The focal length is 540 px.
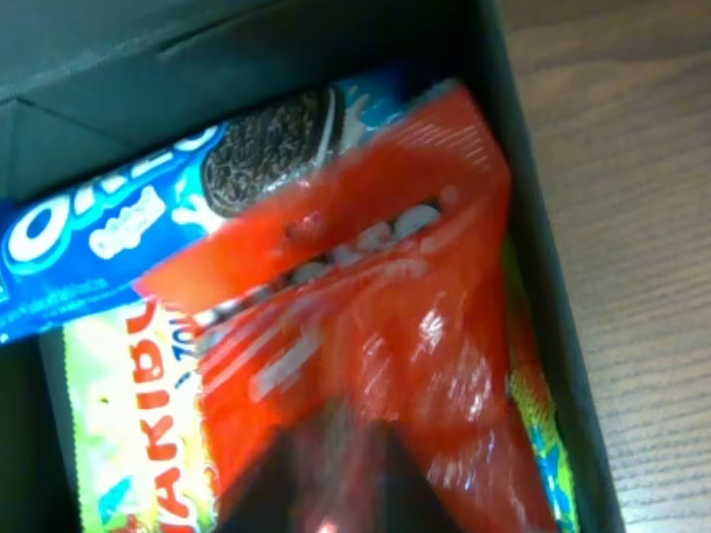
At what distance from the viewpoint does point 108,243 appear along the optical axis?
167 mm

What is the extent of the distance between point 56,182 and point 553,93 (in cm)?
18.0

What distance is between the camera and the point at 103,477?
198 millimetres

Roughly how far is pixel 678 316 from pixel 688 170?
4.8 centimetres

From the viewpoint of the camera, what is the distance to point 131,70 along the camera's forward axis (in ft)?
0.437

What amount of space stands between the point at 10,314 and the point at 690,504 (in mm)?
240

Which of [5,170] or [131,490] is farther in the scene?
[131,490]

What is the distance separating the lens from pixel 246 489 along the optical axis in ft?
0.231

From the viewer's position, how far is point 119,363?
19.6 centimetres

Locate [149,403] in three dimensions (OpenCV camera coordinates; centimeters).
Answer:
(-7.6, 5.0, 19.3)

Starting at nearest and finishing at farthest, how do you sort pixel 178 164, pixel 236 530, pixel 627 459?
pixel 236 530 → pixel 178 164 → pixel 627 459

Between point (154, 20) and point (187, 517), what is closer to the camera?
point (154, 20)

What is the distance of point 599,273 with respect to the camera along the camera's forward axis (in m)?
0.185

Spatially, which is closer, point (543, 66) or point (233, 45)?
point (233, 45)

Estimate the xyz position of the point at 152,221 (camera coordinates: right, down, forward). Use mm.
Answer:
(-63, -14, 162)

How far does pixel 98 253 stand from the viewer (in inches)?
6.64

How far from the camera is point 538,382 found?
13.8 cm

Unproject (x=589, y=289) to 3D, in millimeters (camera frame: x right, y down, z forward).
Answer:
(79, 8, 185)

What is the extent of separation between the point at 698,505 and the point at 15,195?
0.860 feet

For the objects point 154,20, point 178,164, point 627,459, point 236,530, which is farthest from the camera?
point 627,459

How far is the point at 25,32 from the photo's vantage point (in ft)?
0.440

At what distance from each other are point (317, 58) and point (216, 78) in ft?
0.095

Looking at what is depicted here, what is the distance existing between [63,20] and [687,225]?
0.641 ft
